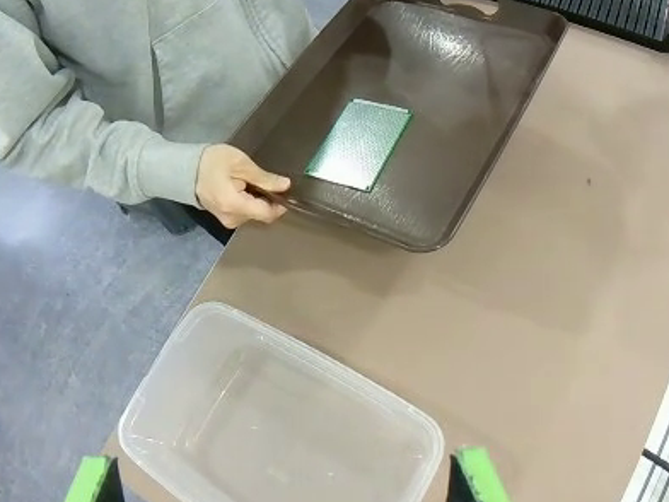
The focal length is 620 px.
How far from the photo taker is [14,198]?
84.91 inches

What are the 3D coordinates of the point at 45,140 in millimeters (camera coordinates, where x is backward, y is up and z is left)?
(-661, 132, 336)

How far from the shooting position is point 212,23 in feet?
2.364

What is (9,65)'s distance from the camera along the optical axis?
60.1 centimetres

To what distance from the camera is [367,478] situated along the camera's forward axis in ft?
2.222

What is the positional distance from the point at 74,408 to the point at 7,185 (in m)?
1.005

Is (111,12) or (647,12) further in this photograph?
(647,12)

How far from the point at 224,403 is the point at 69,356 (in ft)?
4.253

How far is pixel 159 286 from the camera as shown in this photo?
73.44 inches

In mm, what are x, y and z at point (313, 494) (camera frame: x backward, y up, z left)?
(-682, -283, 22)

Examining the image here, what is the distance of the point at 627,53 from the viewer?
0.843 metres

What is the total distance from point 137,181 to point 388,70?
0.333m

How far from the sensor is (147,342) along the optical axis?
179.1 cm

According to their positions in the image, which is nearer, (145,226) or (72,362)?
(72,362)

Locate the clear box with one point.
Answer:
(282,444)

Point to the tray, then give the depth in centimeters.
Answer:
[456,82], 70.9 centimeters

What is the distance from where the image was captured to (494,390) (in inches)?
27.22

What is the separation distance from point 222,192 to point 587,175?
18.79 inches

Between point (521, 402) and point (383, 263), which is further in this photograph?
point (383, 263)
